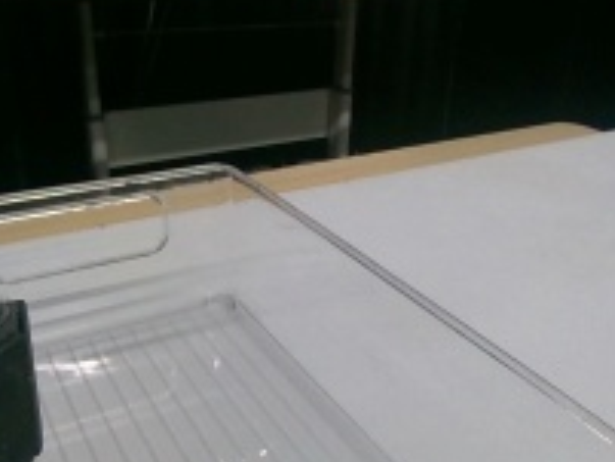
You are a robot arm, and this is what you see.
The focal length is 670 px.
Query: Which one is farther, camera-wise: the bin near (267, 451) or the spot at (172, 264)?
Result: spot at (172, 264)
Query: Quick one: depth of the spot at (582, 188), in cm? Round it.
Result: 57
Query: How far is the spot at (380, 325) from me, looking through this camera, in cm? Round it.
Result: 25
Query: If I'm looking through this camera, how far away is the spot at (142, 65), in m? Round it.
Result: 1.91
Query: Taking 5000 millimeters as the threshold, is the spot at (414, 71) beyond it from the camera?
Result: No
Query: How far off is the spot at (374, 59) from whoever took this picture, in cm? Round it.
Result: 222
